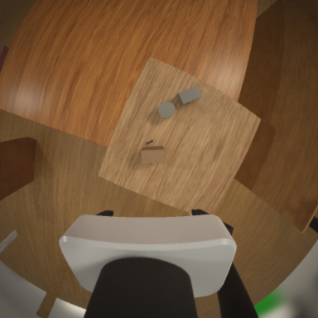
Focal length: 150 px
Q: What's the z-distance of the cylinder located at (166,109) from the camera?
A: About 39.1 cm.
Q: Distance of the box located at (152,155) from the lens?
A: About 39.9 cm.
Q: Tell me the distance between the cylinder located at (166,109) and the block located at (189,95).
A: About 7.3 cm.
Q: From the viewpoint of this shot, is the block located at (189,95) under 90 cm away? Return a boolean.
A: True
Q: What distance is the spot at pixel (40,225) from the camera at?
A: About 143.2 cm.
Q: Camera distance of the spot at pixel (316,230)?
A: About 80.0 cm.
